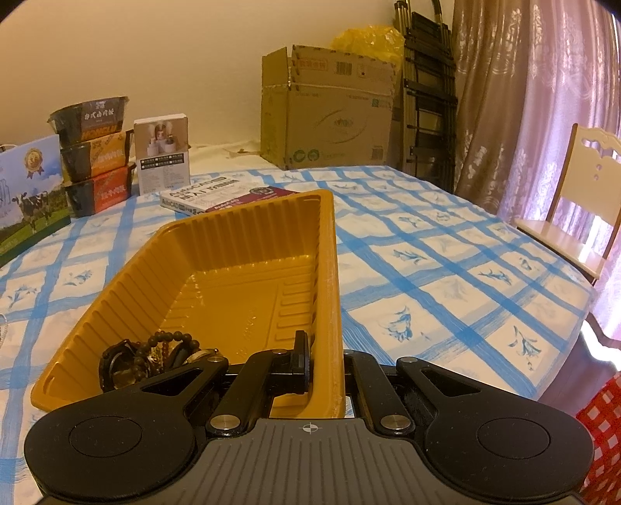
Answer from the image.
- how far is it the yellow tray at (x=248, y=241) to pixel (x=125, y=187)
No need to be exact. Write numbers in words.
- Forty-eight centimetres
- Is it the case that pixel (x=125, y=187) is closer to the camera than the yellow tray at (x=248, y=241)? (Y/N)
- N
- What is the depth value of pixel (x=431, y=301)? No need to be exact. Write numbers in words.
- Thirty-three centimetres
